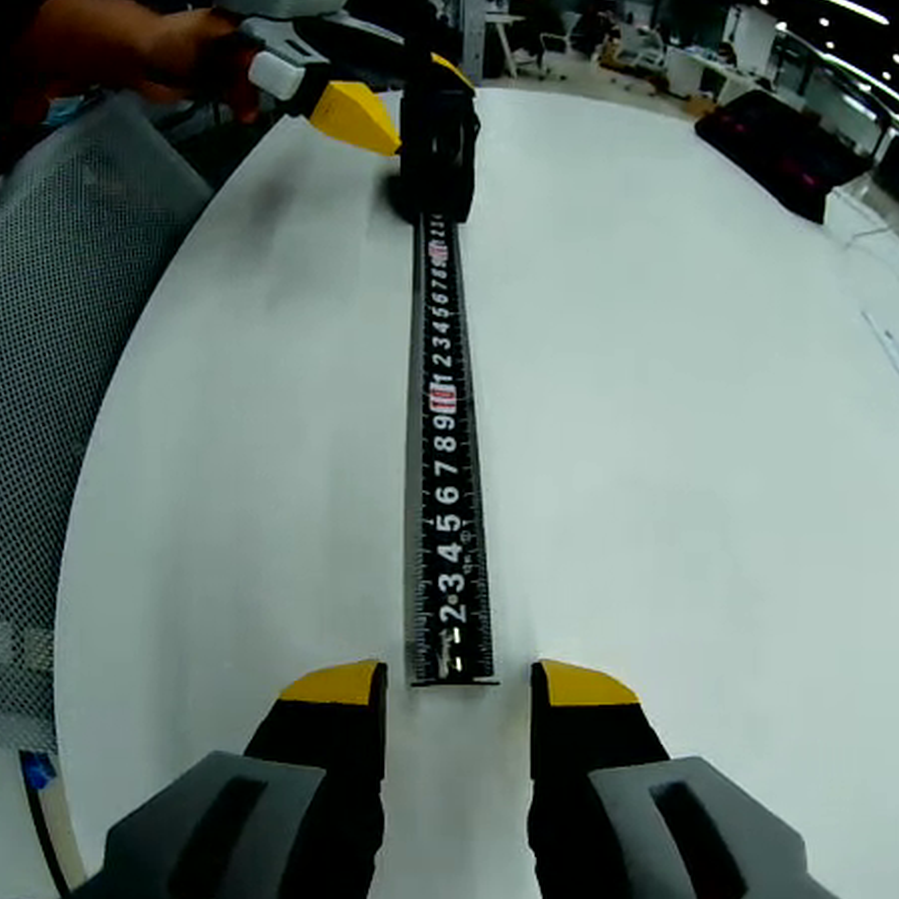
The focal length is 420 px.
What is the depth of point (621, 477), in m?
0.16
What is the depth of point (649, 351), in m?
0.19
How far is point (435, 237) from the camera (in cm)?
21.1
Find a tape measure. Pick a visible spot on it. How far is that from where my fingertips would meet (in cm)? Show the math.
Where the fingertips would meet: at (472, 647), depth ≈ 12.5 cm
Tape measure: at (451, 645), depth ≈ 11.5 cm
Forward = object depth - fingertip depth = 11.5 - 12.5 = -1.0 cm
Right of the fingertips ≈ -0.6 cm
Down from the fingertips ≈ -0.5 cm
Total distance = sqrt(forward^2 + right^2 + down^2) = sqrt((-1.0)^2 + (-0.6)^2 + (-0.5)^2) = 1.3 cm
